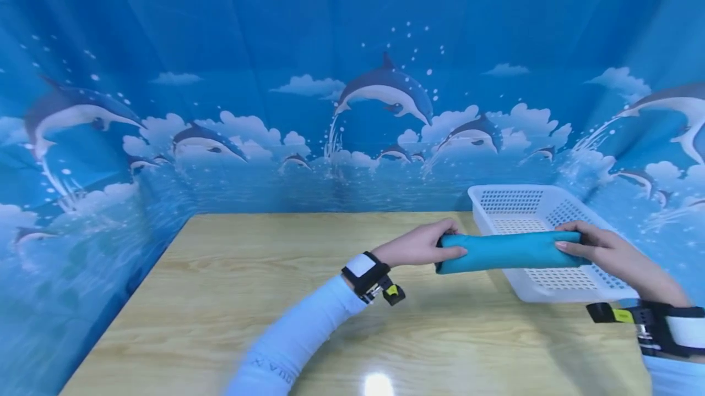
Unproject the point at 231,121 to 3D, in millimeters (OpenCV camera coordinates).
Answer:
(-246, -171, 525)

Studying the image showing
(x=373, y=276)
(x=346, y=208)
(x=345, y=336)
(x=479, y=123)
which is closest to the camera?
(x=373, y=276)

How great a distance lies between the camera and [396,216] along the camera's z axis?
73.8cm

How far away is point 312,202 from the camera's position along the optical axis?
73.2cm

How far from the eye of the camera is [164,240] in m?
0.69

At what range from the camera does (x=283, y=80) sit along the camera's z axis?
460 mm

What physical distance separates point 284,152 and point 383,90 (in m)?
0.25

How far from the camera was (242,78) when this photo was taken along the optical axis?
45.6 cm

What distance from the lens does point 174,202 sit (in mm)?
675

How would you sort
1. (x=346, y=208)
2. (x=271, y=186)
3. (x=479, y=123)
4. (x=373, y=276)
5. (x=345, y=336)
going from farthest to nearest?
(x=346, y=208) > (x=271, y=186) > (x=479, y=123) > (x=345, y=336) > (x=373, y=276)

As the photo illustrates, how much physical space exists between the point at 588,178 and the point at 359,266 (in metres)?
0.61

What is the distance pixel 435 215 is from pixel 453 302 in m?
0.29

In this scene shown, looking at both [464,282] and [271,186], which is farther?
[271,186]

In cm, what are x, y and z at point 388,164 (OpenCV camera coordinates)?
(8.1, -8.8, 61.2)

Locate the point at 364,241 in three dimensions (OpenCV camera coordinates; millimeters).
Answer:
(28, 121, 655)

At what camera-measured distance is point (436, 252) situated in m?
0.38

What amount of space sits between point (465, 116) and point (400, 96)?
0.15 meters

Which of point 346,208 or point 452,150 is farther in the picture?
point 346,208

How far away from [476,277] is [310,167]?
0.47 meters

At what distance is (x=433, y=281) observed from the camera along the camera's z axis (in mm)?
578

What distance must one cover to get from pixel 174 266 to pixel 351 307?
47.8cm

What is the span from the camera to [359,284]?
0.36 metres

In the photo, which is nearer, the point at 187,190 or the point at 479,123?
the point at 479,123
